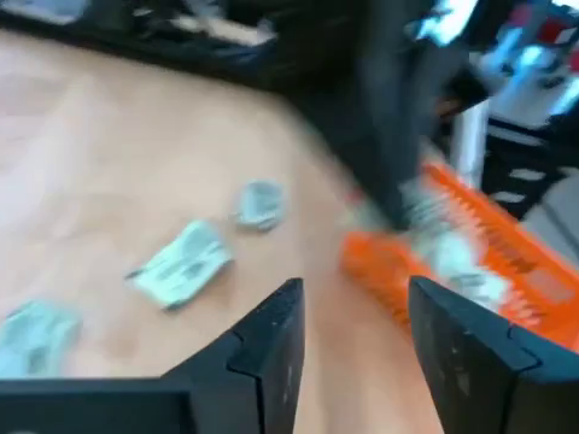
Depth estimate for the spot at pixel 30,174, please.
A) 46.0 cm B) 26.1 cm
B
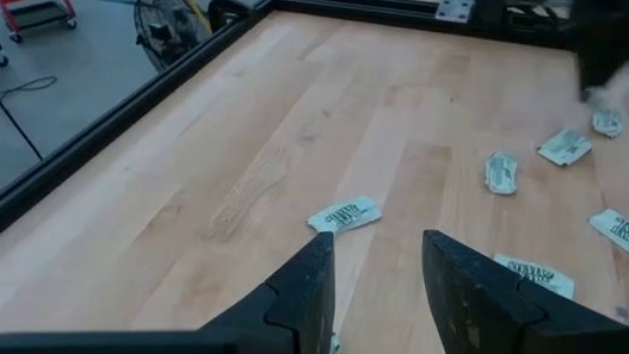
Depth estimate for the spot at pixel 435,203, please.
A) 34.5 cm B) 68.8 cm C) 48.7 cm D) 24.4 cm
A
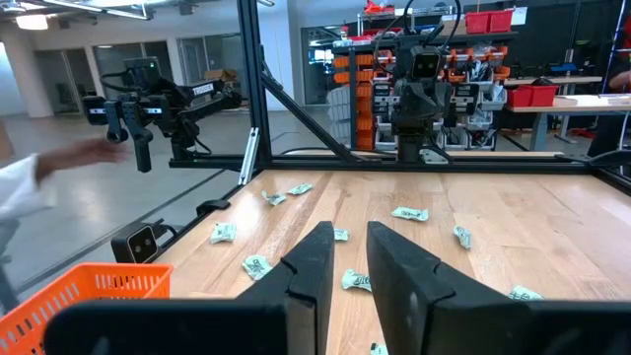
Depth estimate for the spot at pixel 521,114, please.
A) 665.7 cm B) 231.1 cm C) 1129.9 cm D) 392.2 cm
B
